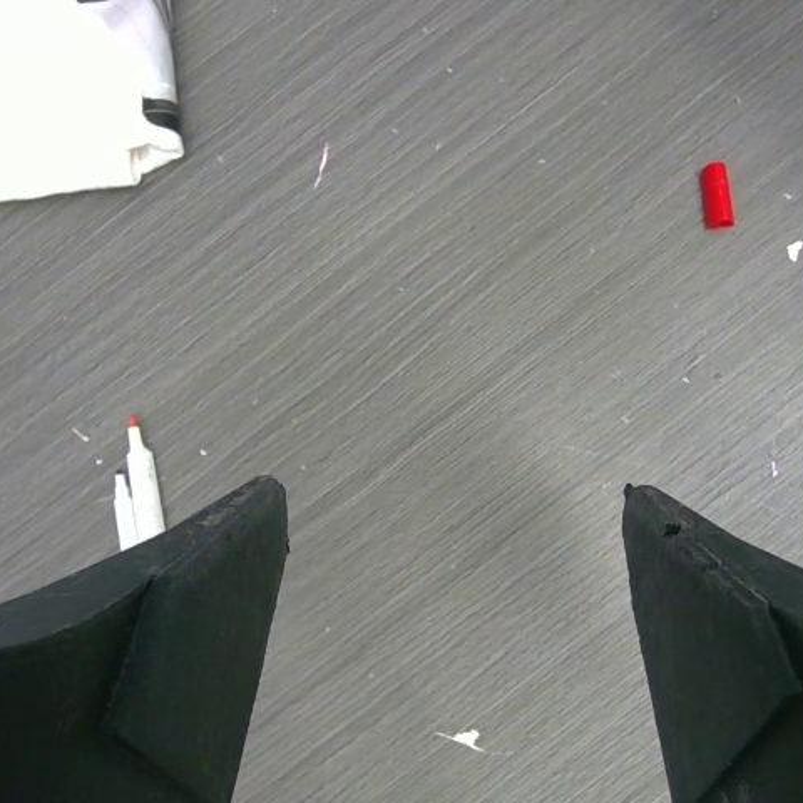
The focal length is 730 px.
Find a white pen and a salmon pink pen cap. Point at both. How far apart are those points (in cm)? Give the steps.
White pen: at (138, 459), depth ≈ 35.9 cm
Salmon pink pen cap: at (718, 213), depth ≈ 34.6 cm
Offset across the image ≈ 30.9 cm
Depth offset = 35.9 - 34.6 = 1.3 cm
Total distance = √(offset across the image² + depth offset²) = √(30.9² + 1.3²) = 30.9 cm
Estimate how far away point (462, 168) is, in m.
0.37
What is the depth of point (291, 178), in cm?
37.6
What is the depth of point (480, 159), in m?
0.37
